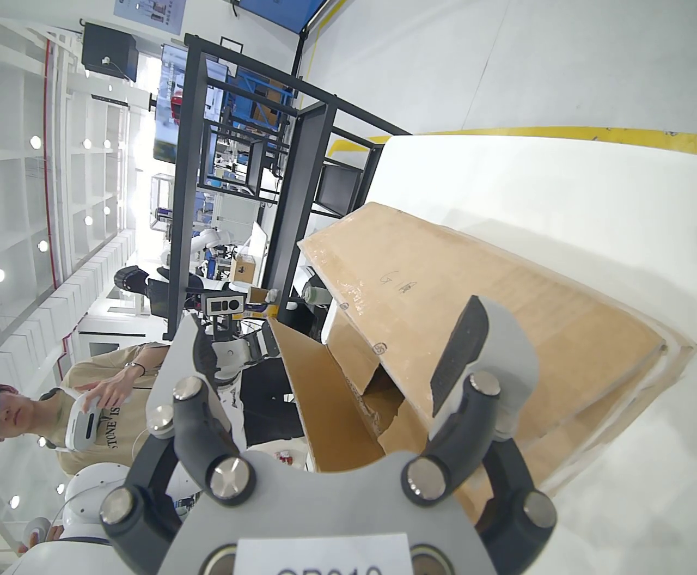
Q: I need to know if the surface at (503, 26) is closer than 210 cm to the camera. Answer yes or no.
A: yes
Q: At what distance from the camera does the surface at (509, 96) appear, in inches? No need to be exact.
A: ~39 in
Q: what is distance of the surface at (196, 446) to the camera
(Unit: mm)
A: ~64 mm
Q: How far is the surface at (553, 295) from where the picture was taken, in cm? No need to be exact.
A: ~15 cm
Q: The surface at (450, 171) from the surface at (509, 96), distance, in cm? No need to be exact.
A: ~97 cm
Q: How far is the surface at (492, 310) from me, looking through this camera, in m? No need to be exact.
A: ~0.08 m
